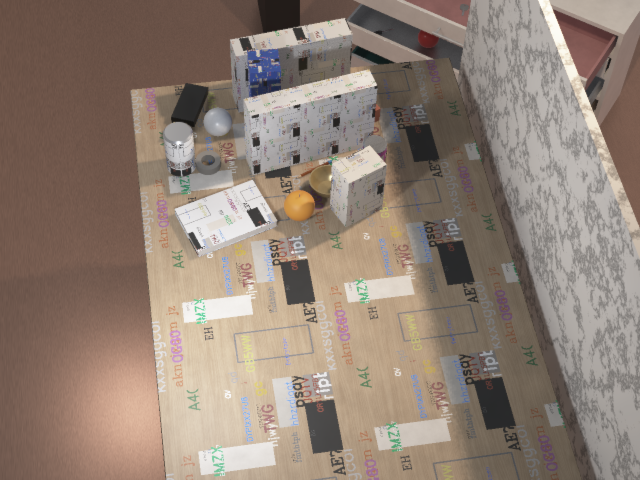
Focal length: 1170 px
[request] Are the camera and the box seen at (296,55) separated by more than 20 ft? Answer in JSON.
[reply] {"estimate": false}
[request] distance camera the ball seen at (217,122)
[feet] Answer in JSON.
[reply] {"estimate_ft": 8.9}
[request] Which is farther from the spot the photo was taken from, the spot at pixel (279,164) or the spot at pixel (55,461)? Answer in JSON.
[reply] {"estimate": "spot at pixel (55,461)"}
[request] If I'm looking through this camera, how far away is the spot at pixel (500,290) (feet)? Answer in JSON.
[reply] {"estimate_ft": 8.3}
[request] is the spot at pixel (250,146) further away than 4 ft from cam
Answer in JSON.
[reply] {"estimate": true}
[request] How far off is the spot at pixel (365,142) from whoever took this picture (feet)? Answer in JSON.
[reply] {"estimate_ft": 8.5}
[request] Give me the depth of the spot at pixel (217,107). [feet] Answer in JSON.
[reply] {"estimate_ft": 9.2}
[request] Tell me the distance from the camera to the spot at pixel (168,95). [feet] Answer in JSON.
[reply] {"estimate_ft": 9.3}
